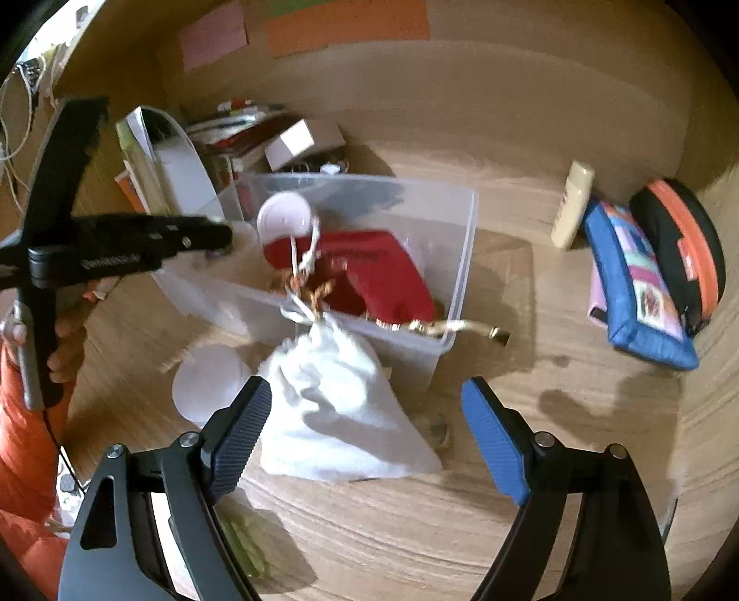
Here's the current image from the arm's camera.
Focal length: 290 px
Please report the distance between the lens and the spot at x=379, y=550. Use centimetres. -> 12.1 cm
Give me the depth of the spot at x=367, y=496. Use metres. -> 0.145 m
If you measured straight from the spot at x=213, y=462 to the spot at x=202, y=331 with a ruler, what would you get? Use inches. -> 8.5 in
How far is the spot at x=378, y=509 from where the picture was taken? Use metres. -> 0.139 m
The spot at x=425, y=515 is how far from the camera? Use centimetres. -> 13.3 cm
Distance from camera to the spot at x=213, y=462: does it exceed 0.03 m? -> yes
